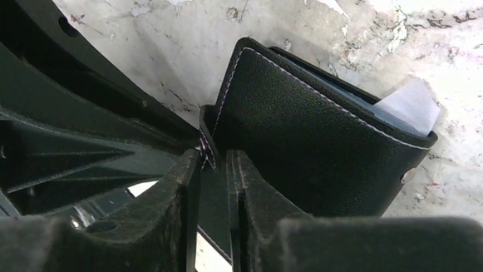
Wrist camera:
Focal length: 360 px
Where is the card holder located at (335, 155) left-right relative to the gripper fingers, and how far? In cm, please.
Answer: 4.4 cm right
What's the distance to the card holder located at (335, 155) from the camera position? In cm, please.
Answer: 12.8 cm
